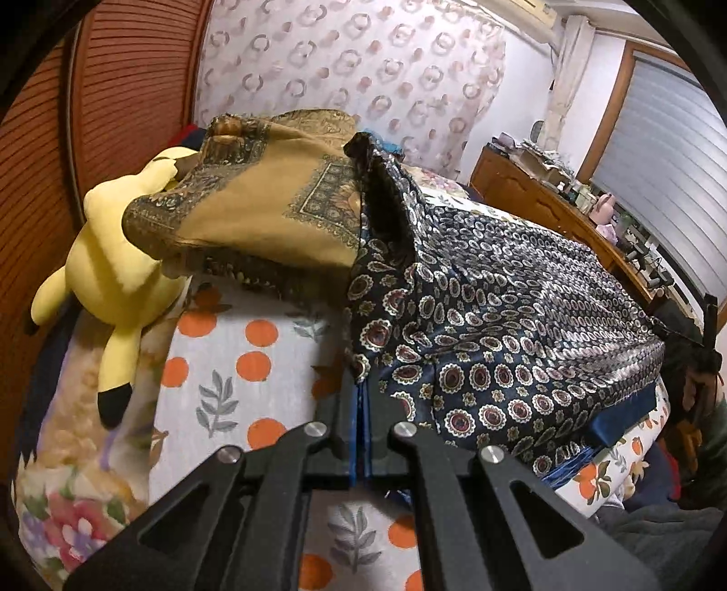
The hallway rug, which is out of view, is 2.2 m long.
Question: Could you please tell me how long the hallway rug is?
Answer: 2.2 m

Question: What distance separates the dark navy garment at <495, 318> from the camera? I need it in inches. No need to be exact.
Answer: approximately 8 inches

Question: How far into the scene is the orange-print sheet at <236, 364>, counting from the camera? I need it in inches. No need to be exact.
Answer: approximately 6 inches

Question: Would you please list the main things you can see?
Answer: I can see a bed with printed sheets, a dark patterned cloth, a tan patterned cloth, a yellow plush toy, a wooden cabinet with items on top, a curtain and a window blind.

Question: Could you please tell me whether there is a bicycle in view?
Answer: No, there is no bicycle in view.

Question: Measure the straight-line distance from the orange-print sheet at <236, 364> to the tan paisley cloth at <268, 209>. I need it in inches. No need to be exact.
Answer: approximately 4 inches

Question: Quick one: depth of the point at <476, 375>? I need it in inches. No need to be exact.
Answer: approximately 6 inches

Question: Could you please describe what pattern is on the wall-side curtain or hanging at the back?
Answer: It is pale with a pattern of rings and small spots.

